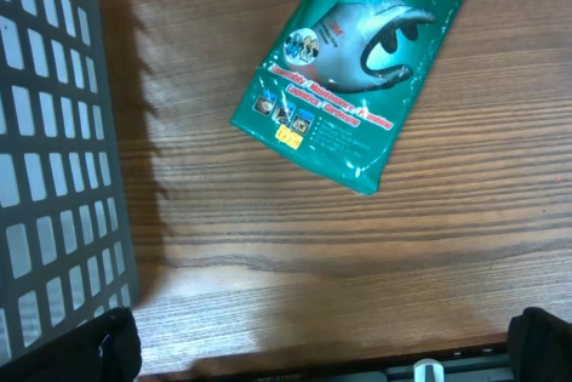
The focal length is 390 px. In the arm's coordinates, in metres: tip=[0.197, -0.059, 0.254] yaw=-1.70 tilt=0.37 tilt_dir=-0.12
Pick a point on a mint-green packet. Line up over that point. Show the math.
Mint-green packet: pixel (330, 97)
Spot straight below the gripper: (328, 200)
Gap right in the picture ≈ 0.000 m
Gap up in the picture ≈ 0.090 m
Picture right, in the arm's axes = (cos(yaw), sin(yaw)) = (cos(-1.70), sin(-1.70)) = (-0.129, -0.992)
Picture up, in the arm's axes = (-sin(yaw), cos(yaw)) = (0.992, -0.129)
Move = gap right · picture right + gap up · picture up = 0.000 · (-0.129, -0.992) + 0.090 · (0.992, -0.129) = (0.089, -0.012) m
Target = tip + move = (0.197, -0.059) + (0.089, -0.012) = (0.286, -0.071) m
Length of the move = √(0.089² + (-0.012)²) = 0.090 m
Lined up to begin with (within 0.02 m)? 0.090 ≥ 0.02, so no
